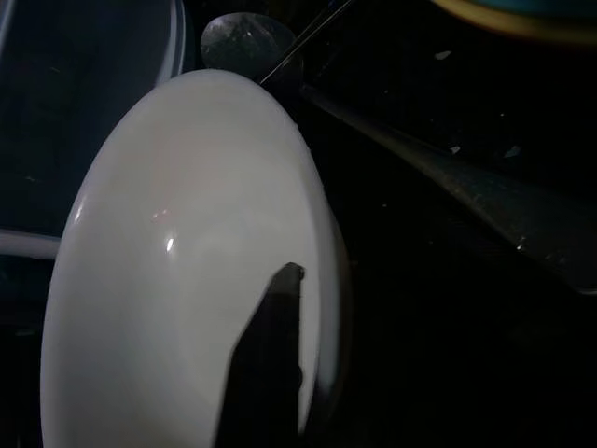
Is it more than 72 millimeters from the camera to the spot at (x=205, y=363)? yes
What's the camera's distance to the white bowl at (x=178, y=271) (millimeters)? Depth: 175 millimeters.
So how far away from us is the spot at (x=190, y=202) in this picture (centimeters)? I'd estimate 16.8 centimeters.
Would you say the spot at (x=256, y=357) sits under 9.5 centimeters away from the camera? yes
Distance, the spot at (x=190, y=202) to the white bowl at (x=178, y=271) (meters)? Close to 0.034 meters.
